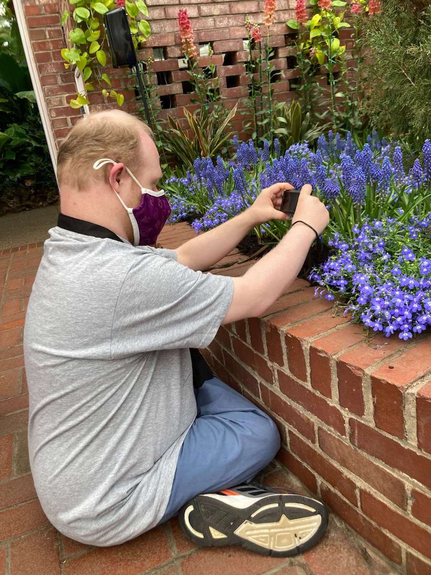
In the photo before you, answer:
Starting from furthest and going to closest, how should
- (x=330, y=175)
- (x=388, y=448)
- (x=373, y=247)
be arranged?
(x=330, y=175) → (x=373, y=247) → (x=388, y=448)

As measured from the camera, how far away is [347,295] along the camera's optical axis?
1674 millimetres

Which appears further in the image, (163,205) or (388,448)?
(163,205)

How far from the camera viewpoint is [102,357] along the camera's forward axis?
1373 mm

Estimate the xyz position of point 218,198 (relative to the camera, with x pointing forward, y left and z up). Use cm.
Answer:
(292, -2, 57)

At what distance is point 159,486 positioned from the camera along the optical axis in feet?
5.01

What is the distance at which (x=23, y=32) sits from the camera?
5.66m

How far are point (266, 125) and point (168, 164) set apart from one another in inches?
45.3

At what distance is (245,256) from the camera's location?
2.35m

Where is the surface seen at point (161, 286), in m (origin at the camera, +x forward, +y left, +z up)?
(1.34, 0.16, 0.00)

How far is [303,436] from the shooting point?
5.41ft

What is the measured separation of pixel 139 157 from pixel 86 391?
2.56 feet

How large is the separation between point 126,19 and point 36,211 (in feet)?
22.9

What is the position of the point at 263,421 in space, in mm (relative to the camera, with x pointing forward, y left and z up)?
(1761, -186, -518)

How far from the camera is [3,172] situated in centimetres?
962

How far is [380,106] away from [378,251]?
1780 mm

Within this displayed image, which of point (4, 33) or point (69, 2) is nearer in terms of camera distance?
point (69, 2)

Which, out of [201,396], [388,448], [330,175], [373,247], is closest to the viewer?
[388,448]

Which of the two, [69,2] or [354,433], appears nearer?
[354,433]

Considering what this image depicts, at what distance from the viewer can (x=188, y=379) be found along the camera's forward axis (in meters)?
1.70

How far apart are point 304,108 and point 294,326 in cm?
423

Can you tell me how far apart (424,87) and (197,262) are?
158 centimetres

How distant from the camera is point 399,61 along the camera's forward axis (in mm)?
2520
